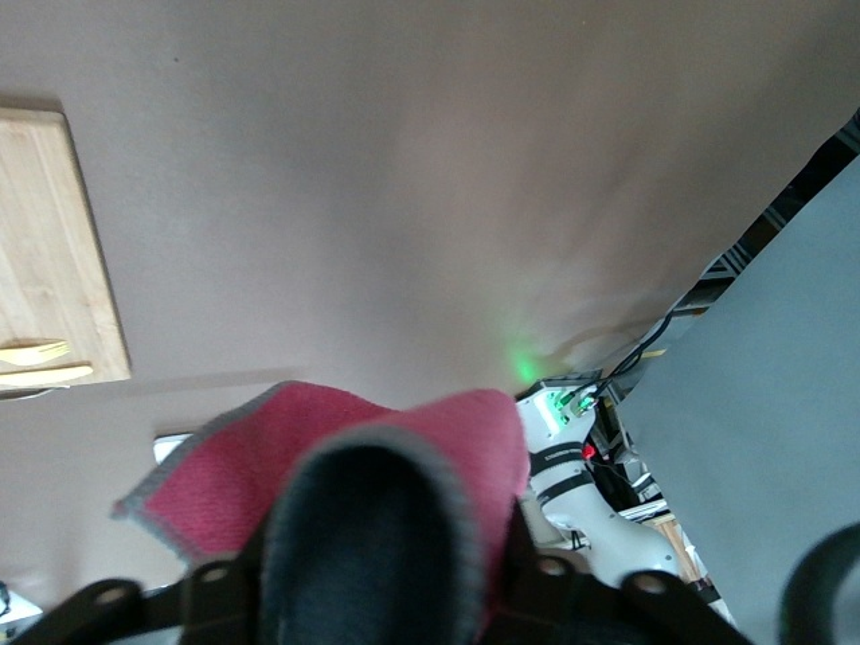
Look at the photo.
**Left or right of the claw is the crimson-pink cloth at (x=204, y=500)?**
Left.

